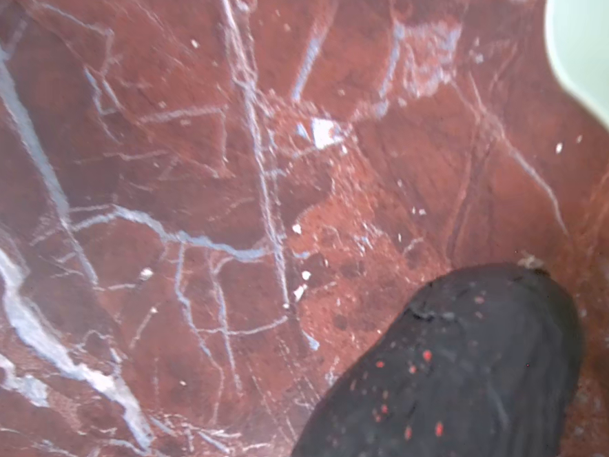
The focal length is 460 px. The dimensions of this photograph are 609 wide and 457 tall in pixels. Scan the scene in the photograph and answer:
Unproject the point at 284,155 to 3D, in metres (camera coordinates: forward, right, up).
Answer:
(0.174, -0.005, 0.023)

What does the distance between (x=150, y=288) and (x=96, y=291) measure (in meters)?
0.02

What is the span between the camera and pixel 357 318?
0.484ft

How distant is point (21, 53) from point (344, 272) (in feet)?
0.56

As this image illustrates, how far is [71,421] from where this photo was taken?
0.583ft

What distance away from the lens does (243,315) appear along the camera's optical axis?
163 millimetres

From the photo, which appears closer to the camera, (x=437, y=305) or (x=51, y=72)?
(x=437, y=305)

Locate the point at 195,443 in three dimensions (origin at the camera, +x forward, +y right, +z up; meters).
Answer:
(0.157, -0.035, -0.068)

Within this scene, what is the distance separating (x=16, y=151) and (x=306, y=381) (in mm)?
153

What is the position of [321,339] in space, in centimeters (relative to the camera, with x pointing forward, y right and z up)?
(15.0, 0.6, -3.4)

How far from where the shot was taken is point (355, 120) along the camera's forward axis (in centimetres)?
16.7

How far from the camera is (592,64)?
84 mm

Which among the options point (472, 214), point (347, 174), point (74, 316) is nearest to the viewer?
point (472, 214)

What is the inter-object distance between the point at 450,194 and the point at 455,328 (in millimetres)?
78

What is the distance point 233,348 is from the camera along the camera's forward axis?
161 mm

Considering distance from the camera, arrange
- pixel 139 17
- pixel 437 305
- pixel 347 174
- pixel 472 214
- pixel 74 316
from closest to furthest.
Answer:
pixel 437 305, pixel 472 214, pixel 347 174, pixel 74 316, pixel 139 17

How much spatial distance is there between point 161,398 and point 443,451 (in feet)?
0.41

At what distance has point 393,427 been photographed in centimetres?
7.0

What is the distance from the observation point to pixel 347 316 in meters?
0.15

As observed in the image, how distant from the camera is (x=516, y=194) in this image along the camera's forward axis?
13.9 centimetres

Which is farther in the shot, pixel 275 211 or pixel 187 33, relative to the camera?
pixel 187 33

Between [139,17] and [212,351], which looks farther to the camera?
[139,17]
